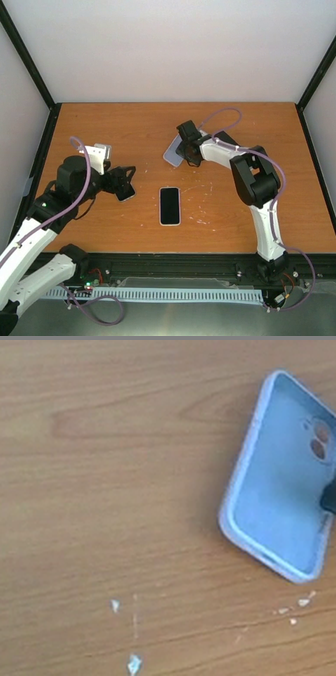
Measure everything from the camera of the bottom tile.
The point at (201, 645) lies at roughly 39.0 cm from the camera.
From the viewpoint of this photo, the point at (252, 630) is 40.1 cm away.
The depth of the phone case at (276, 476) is 46.0 cm.
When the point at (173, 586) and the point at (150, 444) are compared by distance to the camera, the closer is the point at (173, 586).
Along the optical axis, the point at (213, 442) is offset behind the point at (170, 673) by 11.4 cm.
